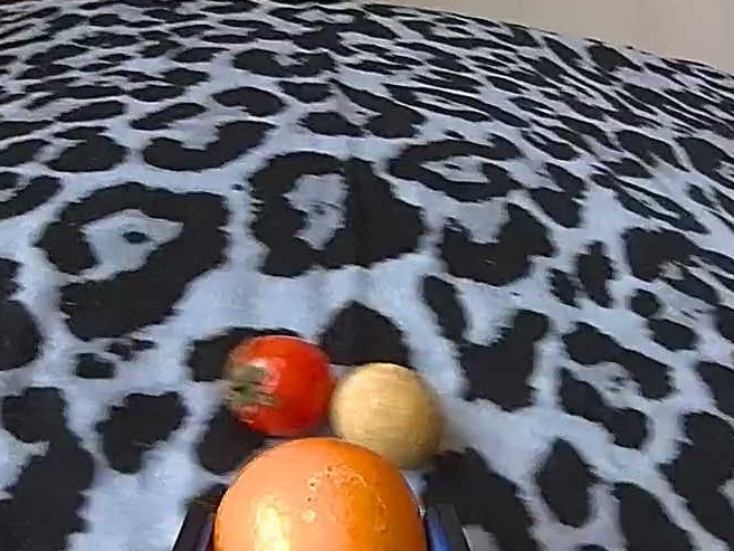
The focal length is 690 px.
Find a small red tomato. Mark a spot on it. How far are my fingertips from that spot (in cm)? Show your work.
Where the fingertips would meet: at (317, 528), depth ≈ 13.1 cm
Small red tomato: at (280, 380), depth ≈ 17.1 cm
Ahead = object depth - fingertip depth = 17.1 - 13.1 = 4.0 cm
Right of the fingertips ≈ -0.9 cm
Down from the fingertips ≈ -2.7 cm
Distance = √(ahead² + right² + down²) = √(4.0² + (-0.9)² + (-2.7)²) = 4.9 cm
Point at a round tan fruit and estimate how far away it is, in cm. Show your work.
Pixel: (385, 410)
Opposite edges: (339, 385), (440, 436)
Span in pixels = √((440 - 339)² + (436 - 385)²) = 113 px
Real span ≈ 2.9 cm
Depth = focal length · real span / span in pixels = 690 · 2.9 / 113 = 17.7 cm
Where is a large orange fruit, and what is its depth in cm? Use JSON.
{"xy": [317, 526], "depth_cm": 10.2}
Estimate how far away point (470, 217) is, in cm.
26.3
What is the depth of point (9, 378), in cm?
18.4
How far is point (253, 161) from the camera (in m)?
0.269
